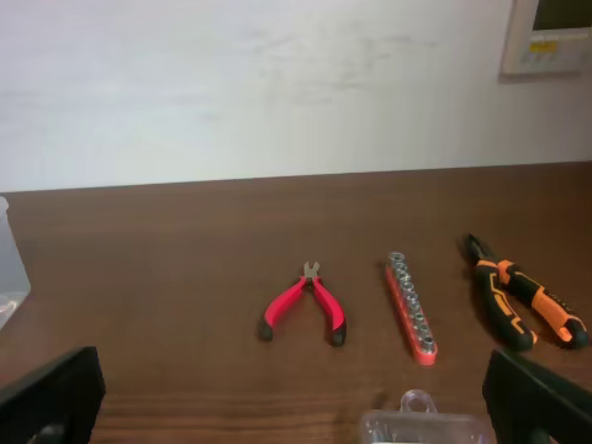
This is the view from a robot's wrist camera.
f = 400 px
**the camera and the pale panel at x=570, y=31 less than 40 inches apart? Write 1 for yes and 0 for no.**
1

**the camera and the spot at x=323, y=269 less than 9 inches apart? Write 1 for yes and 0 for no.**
0

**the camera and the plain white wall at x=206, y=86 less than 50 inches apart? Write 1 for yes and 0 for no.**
1

